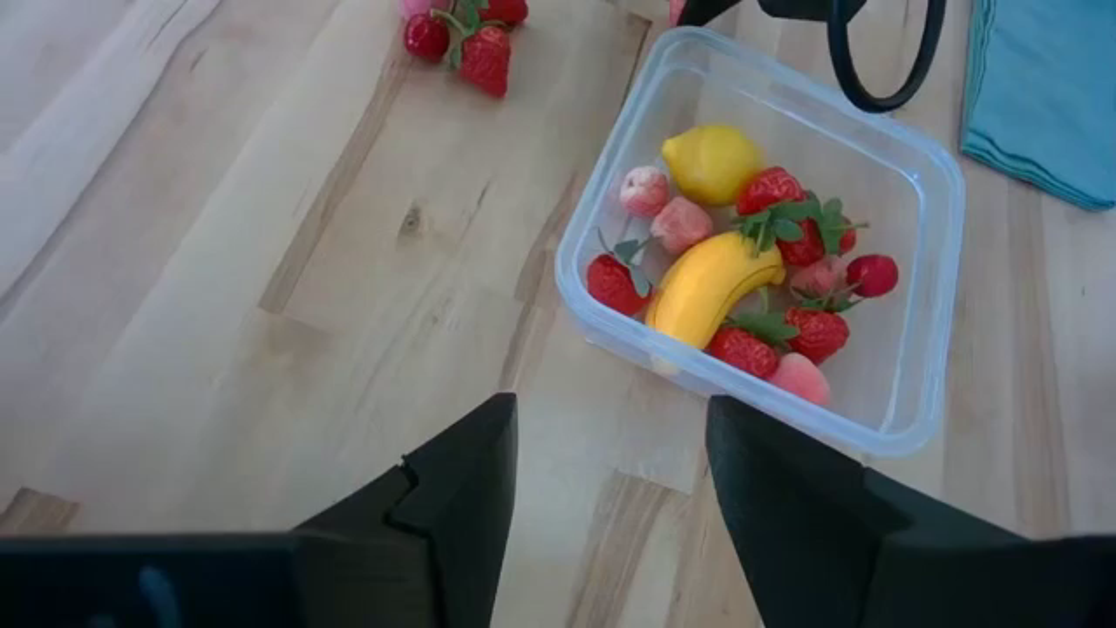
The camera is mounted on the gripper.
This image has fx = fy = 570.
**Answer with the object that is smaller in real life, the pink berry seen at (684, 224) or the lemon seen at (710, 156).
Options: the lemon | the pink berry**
the pink berry

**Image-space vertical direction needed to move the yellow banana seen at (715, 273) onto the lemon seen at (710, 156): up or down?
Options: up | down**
up

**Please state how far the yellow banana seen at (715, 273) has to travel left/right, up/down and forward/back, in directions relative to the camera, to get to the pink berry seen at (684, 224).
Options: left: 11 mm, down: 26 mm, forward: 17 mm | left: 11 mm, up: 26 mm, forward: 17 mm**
left: 11 mm, up: 26 mm, forward: 17 mm

